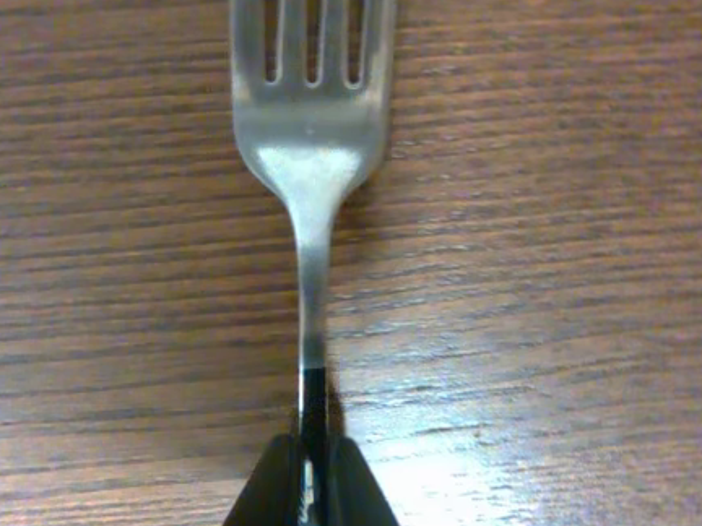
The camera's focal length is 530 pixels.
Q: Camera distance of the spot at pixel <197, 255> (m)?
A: around 0.087 metres
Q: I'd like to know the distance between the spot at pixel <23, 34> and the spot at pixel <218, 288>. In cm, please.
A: around 4.9 centimetres
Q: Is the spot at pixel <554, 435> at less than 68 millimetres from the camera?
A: no
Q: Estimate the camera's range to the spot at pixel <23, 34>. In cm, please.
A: around 7.6 centimetres
